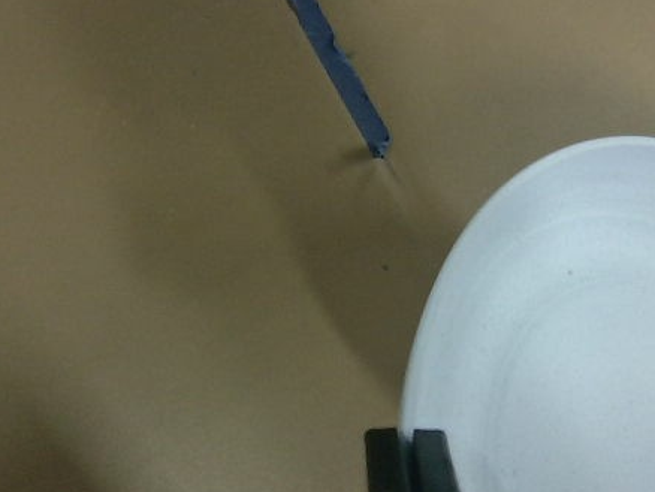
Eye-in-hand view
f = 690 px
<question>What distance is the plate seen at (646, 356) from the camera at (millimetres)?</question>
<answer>Roughly 203 mm.</answer>
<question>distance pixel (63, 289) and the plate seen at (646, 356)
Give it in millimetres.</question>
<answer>Roughly 181 mm.</answer>
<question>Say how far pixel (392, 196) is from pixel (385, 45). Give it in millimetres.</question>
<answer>Roughly 56 mm.</answer>
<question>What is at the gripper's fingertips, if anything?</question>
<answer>The rim of a round white dish is between or right at the two dark fingertips.</answer>
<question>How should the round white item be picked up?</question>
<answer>Pinch it firmly by the rim and keep it level while lifting.</answer>
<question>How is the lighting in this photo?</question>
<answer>The lighting is rather dim and uneven, with soft shadows across the brown surface.</answer>
